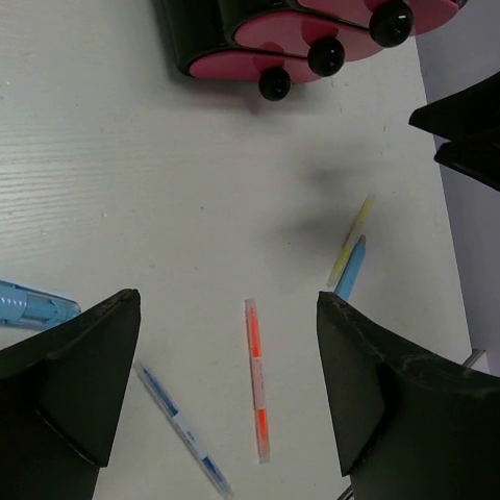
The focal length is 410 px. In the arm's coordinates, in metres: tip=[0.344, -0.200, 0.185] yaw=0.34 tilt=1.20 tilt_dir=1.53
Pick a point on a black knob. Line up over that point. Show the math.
Black knob: pixel (391, 23)
Going straight down, the gripper lands at: (66, 308)
Offset right in the image ≈ 0.153 m
Offset up in the image ≈ 0.199 m
Image right, in the arm's axes = (cos(yaw), sin(yaw)) = (cos(0.34), sin(0.34)) = (0.943, 0.333)
Image up, in the arm's axes = (-sin(yaw), cos(yaw)) = (-0.333, 0.943)
Move = offset right × image right + offset up × image up = 0.153 × (0.943, 0.333) + 0.199 × (-0.333, 0.943) = (0.078, 0.239) m
Target = tip + move = (0.344, -0.200) + (0.078, 0.239) = (0.422, 0.039) m
Length of the move = √(0.078² + 0.239²) = 0.251 m
Already lined up (within 0.02 m)? 0.251 ≥ 0.02, so no
